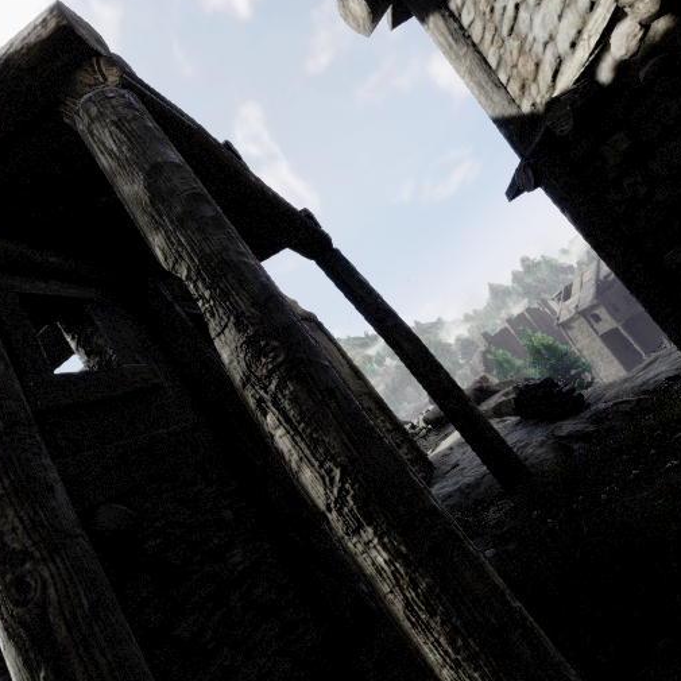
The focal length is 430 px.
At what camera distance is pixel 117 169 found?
7.78 ft

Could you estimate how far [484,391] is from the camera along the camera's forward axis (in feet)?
65.8

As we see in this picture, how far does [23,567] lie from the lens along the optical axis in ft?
7.94

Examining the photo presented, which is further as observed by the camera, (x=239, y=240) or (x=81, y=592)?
(x=81, y=592)

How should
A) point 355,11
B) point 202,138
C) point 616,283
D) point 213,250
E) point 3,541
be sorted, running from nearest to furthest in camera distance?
point 213,250 < point 3,541 < point 202,138 < point 355,11 < point 616,283

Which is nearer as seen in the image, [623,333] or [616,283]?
[623,333]

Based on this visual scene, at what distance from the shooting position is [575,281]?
4632 centimetres

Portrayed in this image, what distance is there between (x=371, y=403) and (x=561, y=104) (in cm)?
857

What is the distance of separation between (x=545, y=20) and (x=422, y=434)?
716 inches

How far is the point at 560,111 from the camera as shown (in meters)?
3.46

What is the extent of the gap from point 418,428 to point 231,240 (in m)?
21.1

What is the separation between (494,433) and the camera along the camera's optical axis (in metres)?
6.10

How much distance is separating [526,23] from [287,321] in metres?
3.74

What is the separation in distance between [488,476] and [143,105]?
7.32 meters

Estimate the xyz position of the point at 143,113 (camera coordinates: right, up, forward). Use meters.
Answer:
(-1.22, 1.41, 2.56)

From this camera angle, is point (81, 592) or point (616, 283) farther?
point (616, 283)

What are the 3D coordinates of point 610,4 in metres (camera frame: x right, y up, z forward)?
(1.86, 2.32, 2.87)

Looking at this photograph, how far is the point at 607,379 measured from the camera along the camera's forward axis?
43068 mm

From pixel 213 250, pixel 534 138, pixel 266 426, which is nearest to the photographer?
pixel 266 426

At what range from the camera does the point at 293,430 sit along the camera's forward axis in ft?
6.13

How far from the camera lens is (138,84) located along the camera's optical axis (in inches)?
112

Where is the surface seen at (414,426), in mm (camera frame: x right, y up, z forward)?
(3912, -4474, 23148)

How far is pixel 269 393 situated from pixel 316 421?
255mm
